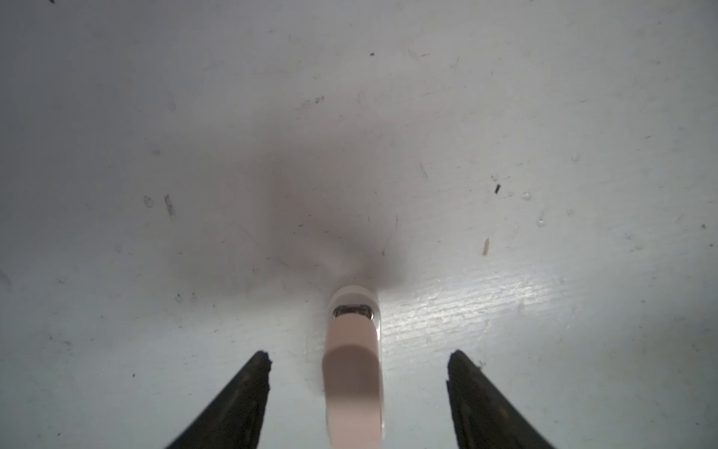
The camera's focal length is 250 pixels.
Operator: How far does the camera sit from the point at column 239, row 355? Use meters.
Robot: From where the picture was taken, the point at column 239, row 355 is about 0.137 meters away.
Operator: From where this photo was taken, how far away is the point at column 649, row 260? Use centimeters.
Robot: From the lens, the point at column 649, row 260 is about 12.4 centimeters away.
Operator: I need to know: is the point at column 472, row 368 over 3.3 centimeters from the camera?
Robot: yes
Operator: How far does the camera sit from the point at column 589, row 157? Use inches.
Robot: The distance between the lens and the point at column 589, row 157 is 4.6 inches.
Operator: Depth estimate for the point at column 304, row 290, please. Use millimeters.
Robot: From the lens, the point at column 304, row 290 is about 131 millimeters away.
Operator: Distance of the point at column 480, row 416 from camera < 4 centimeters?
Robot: no
